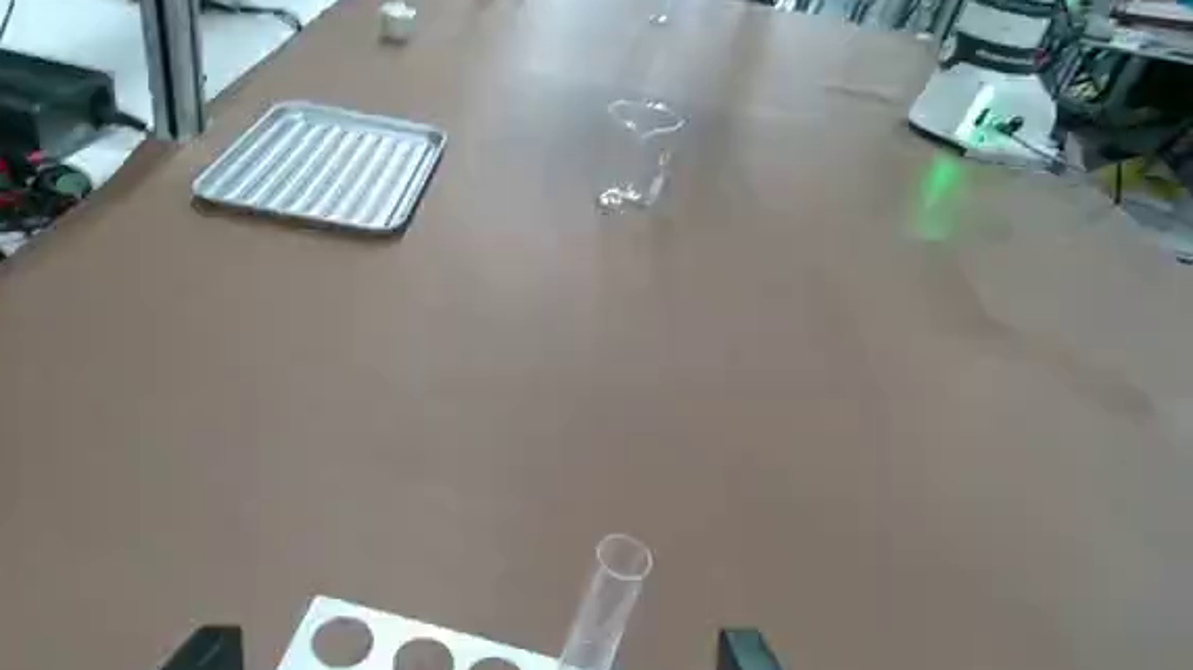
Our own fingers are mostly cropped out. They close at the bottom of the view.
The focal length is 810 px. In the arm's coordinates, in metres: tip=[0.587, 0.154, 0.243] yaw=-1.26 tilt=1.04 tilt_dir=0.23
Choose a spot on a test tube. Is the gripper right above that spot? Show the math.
Test tube: at (623, 562)
Where the gripper would land: below the image
Error right in the image: about 0.050 m
Error up in the image: about 0.086 m
Image right, in the arm's axes = (cos(yaw), sin(yaw)) = (cos(-1.26), sin(-1.26)) = (0.306, -0.952)
Image up, in the arm's axes = (-sin(yaw), cos(yaw)) = (0.952, 0.306)
Move = error right * image right + error up * image up = 0.050 * (0.306, -0.952) + 0.086 * (0.952, 0.306) = (0.097, -0.021) m
New position = tip + move = (0.587, 0.154) + (0.097, -0.021) = (0.684, 0.133) m
Length of the move = sqrt(0.097^2 + (-0.021)^2) = 0.099 m
Lined up (within 0.02 m)? 0.099 >= 0.02, so no
